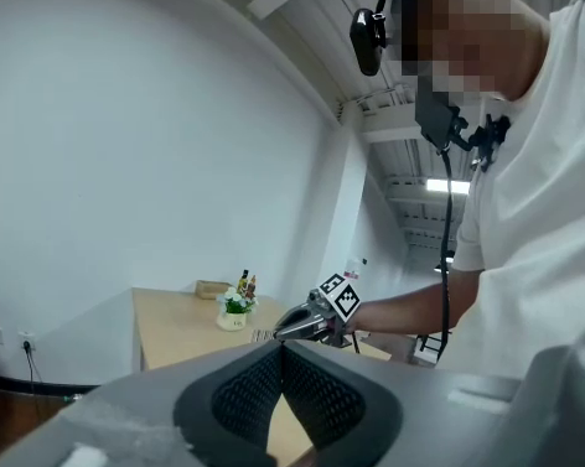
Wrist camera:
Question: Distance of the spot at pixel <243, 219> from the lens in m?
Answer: Close to 1.25 m.

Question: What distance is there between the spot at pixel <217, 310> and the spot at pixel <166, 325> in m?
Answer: I get 0.33 m.

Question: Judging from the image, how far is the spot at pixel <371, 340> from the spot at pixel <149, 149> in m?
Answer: approx 3.87 m

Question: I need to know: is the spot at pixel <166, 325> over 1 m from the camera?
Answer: No.

